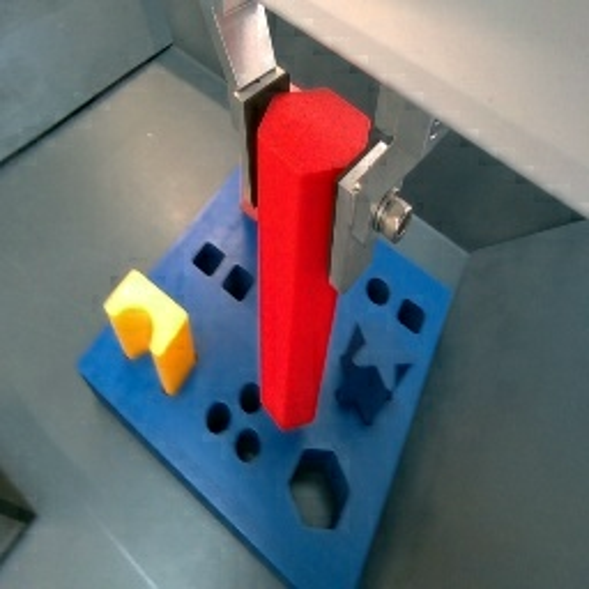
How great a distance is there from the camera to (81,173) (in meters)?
0.411

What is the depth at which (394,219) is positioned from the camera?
0.113 m

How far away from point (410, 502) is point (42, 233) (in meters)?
0.401

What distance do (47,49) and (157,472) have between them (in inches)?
15.91

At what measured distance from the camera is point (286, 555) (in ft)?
0.751

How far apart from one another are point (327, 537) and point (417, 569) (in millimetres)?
64

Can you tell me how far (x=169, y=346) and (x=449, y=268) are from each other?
12.57 inches

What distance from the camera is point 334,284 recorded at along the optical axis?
0.144m

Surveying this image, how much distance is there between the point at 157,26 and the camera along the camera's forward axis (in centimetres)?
51.6

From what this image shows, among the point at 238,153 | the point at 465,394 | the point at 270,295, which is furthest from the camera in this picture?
the point at 238,153

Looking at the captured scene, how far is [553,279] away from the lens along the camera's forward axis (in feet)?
1.035

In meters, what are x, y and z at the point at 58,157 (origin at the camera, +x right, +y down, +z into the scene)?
(-0.269, -0.121, 0.417)

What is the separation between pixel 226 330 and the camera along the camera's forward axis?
0.292 m

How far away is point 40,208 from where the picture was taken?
38.5cm

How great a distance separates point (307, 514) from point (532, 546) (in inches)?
5.93

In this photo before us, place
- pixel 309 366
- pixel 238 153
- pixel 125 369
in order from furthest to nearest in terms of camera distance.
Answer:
1. pixel 238 153
2. pixel 125 369
3. pixel 309 366

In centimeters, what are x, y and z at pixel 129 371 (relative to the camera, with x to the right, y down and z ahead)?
(-11.9, 4.4, 26.9)

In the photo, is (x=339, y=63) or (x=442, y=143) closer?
(x=442, y=143)

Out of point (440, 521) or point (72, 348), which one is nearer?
point (440, 521)

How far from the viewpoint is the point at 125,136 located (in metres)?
0.443

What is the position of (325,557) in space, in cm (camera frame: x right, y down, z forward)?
(2.4, 12.8, 23.1)

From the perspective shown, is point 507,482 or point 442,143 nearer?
point 507,482

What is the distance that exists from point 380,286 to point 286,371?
0.587 feet
